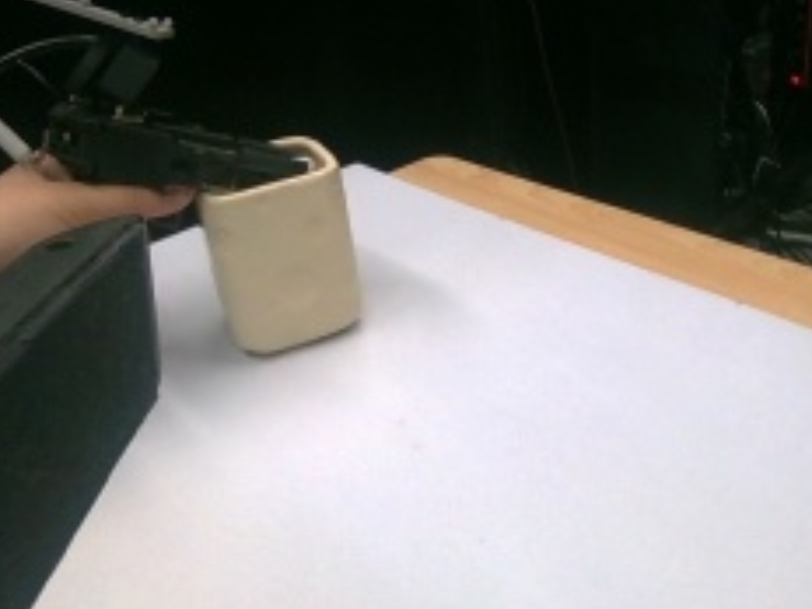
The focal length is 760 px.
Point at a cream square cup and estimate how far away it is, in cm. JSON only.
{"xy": [278, 229], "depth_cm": 42.9}
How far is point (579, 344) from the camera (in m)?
0.436
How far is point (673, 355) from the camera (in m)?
0.418
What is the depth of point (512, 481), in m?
0.347
